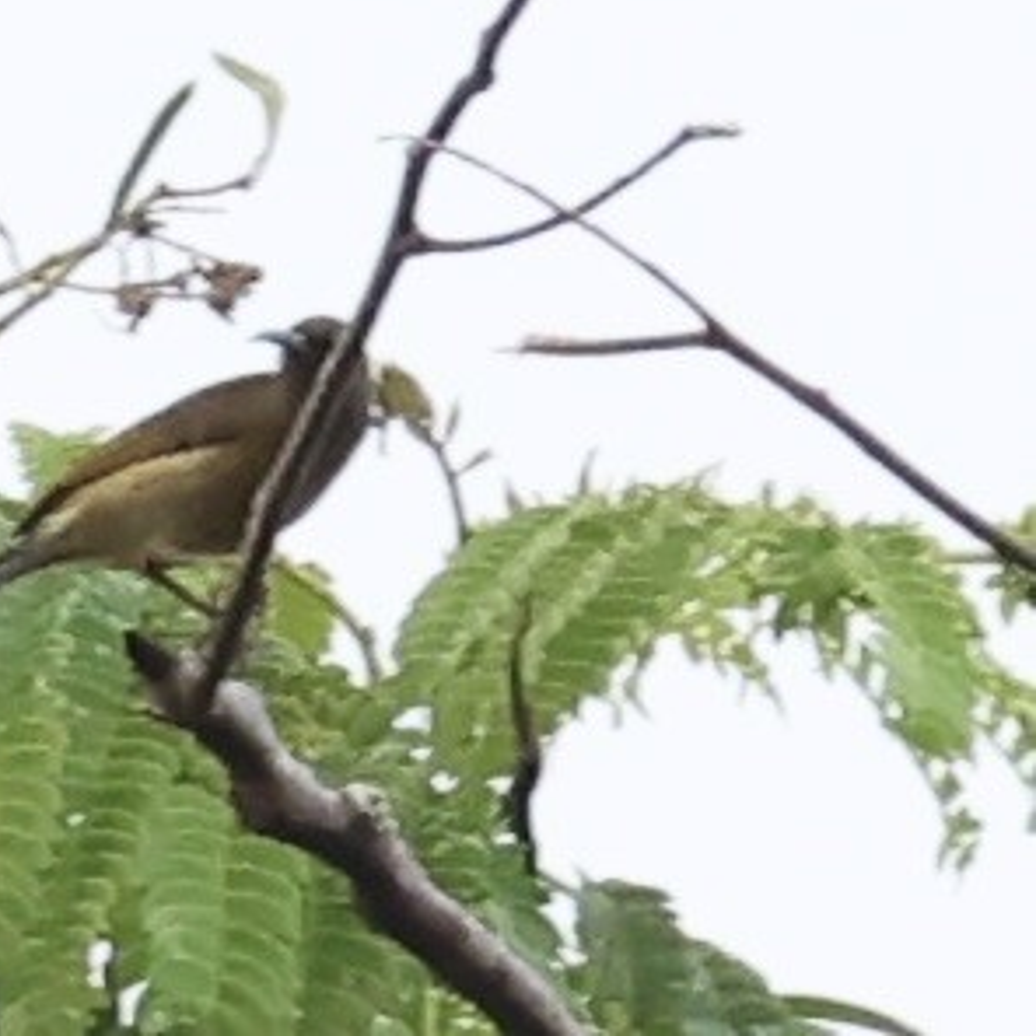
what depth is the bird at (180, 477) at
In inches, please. about 56.6 in
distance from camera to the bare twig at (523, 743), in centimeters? about 116.5 cm
